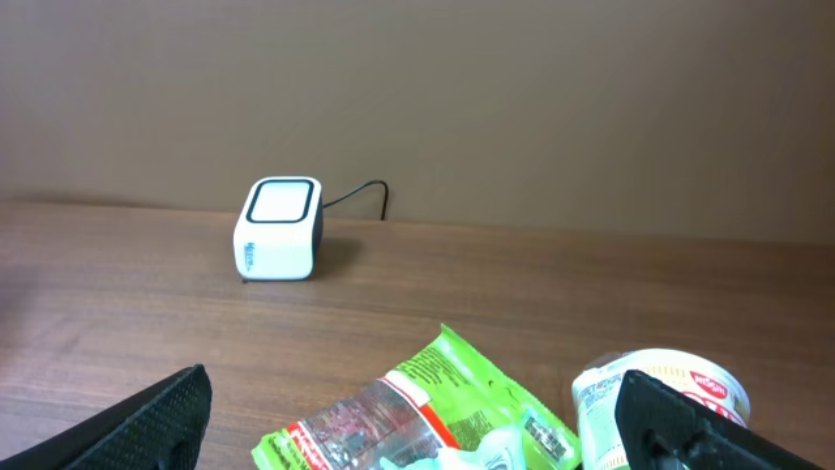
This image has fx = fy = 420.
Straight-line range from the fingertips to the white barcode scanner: 41.0 cm.
